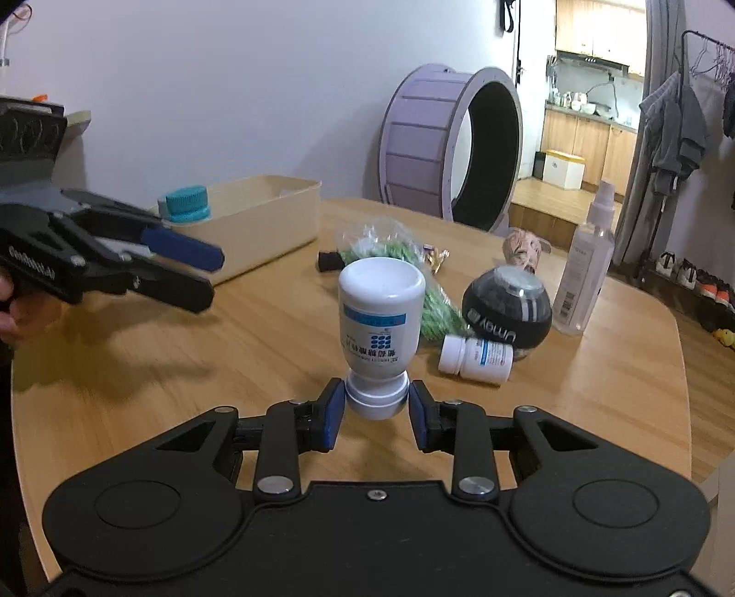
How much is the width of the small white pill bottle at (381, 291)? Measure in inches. 1.0
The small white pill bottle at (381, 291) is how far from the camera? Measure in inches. 4.0
